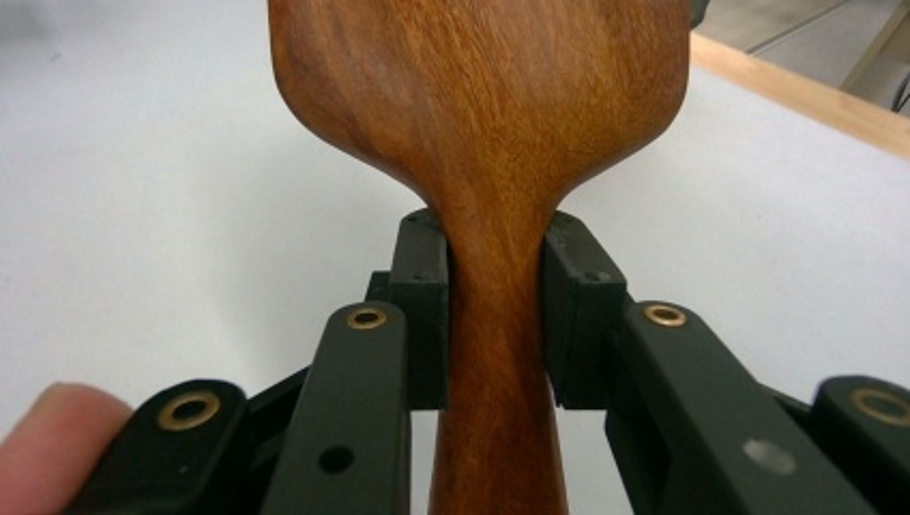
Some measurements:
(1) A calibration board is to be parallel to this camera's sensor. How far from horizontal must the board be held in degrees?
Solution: 41
